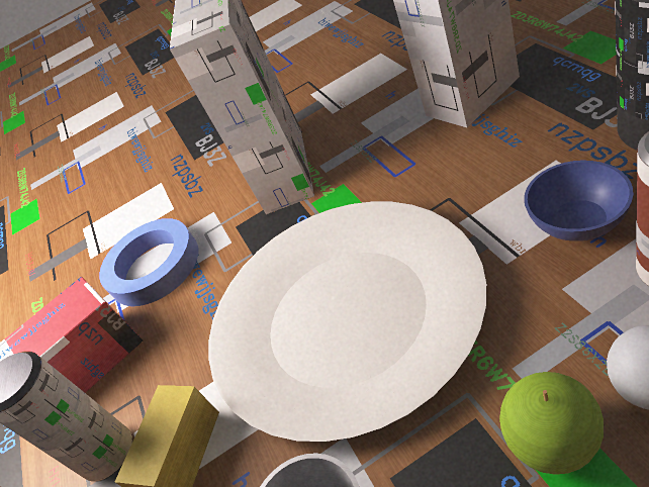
With the can located at column 55, row 415 set to zero depth, pixel column 346, row 70 sits at 0.406 m.
With pixel column 297, row 327 set to zero depth, pixel column 507, row 43 sits at 0.113 m.
With pixel column 638, row 427 set to zero depth, pixel column 55, row 318 sits at 0.192 m.
The estimated depth of pixel column 93, row 417 from the camera is 0.505 m.
From the lens, pixel column 170, row 404 is about 0.505 m away.
From the can located at column 55, row 415 to pixel column 346, row 70 it is 0.609 m.
